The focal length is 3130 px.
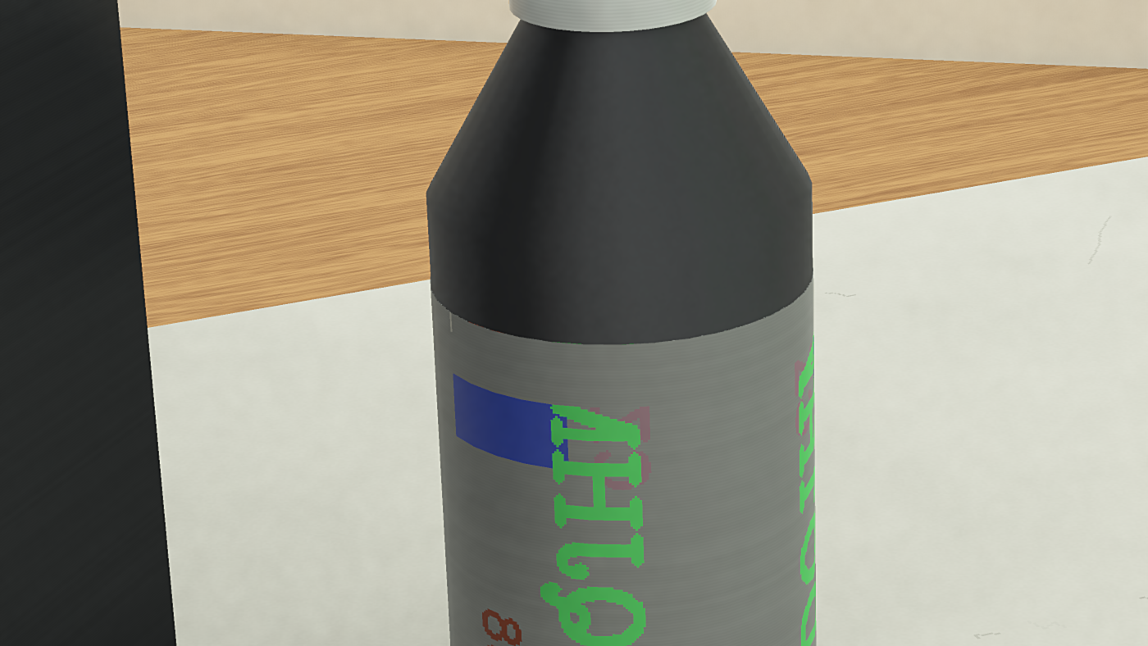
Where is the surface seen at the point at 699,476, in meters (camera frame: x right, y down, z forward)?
(0.018, 0.022, 0.450)

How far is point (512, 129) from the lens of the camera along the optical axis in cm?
44.4

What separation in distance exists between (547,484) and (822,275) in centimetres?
24.7

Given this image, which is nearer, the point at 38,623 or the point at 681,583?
the point at 38,623

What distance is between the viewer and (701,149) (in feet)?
1.445

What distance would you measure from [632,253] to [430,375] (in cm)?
21.2

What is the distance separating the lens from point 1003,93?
2.994 m

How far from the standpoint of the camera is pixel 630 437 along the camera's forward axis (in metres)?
0.445

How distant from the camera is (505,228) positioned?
17.36 inches

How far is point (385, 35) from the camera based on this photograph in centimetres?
324.3

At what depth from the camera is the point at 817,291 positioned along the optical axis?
0.680m

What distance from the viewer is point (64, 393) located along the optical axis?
1.381 ft

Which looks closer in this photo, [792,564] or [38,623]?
[38,623]

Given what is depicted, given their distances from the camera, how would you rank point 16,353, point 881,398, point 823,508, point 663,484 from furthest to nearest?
1. point 881,398
2. point 823,508
3. point 663,484
4. point 16,353

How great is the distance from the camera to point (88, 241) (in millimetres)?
422

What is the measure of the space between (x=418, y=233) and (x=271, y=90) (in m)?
0.459

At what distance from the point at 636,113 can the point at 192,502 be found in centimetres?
18.2

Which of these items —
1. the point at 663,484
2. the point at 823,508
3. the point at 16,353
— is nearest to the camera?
the point at 16,353

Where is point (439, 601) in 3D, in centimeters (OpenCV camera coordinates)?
(-2.3, 4.9, 54.7)

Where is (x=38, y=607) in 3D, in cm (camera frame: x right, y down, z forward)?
(-7.2, 3.8, 42.1)

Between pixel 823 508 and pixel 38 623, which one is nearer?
pixel 38 623

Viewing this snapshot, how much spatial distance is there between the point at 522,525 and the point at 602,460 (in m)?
0.017

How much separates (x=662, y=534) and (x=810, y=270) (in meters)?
0.045
